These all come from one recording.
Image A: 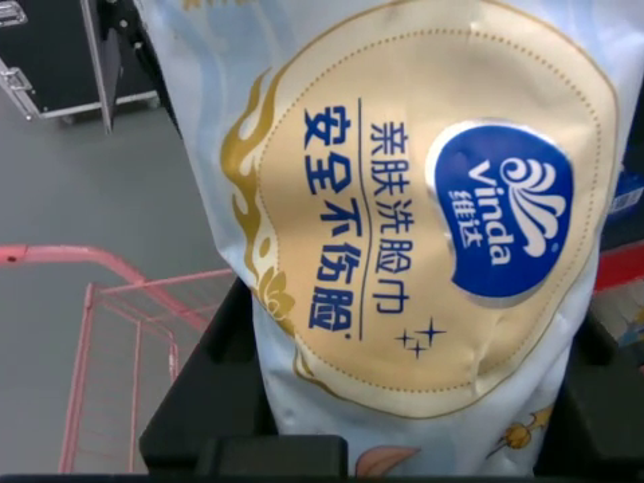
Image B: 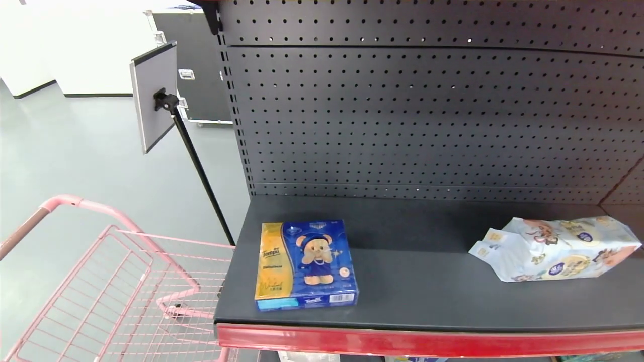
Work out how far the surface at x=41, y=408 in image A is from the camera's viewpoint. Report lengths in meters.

1.47

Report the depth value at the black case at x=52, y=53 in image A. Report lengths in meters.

2.07

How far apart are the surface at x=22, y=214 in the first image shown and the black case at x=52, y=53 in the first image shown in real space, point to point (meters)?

0.72

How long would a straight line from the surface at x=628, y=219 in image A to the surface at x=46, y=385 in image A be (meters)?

1.71

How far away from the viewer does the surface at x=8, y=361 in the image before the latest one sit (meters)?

1.59

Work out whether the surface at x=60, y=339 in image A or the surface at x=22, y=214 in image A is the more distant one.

surface at x=22, y=214 in image A

